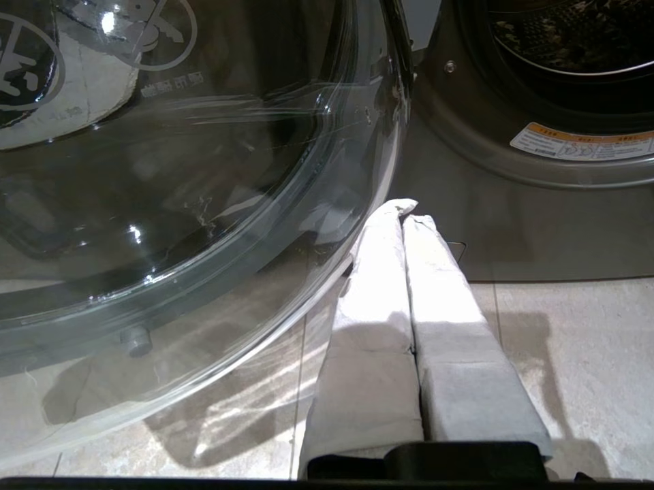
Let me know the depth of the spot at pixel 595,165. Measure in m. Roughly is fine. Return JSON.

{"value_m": 0.53}

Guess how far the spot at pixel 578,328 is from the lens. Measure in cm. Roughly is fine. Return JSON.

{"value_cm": 74}

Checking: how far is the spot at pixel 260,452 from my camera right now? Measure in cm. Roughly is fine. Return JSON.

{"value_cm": 66}

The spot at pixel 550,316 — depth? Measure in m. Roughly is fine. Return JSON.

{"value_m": 0.75}

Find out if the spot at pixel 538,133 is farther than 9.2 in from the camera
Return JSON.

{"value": true}

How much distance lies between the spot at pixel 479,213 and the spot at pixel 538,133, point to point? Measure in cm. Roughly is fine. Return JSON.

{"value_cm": 13}

